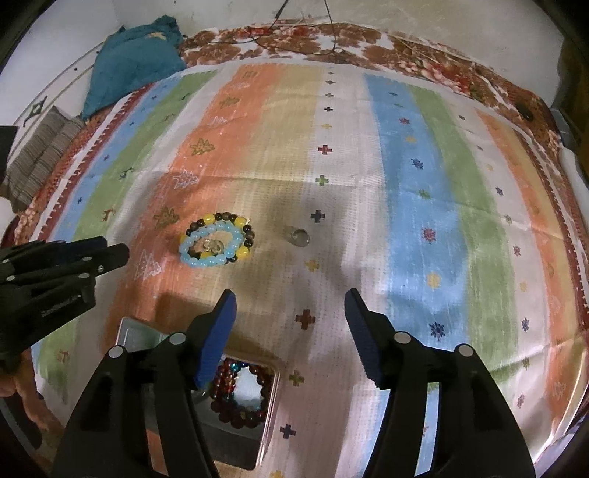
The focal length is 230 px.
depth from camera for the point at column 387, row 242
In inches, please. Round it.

I'd say 9 inches.

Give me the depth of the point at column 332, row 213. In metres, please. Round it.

Roughly 0.26 metres from the viewpoint.

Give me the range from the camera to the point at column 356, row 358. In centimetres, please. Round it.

Close to 18 centimetres.

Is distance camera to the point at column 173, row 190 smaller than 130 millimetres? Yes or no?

no

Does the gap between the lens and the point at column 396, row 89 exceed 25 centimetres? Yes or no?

yes

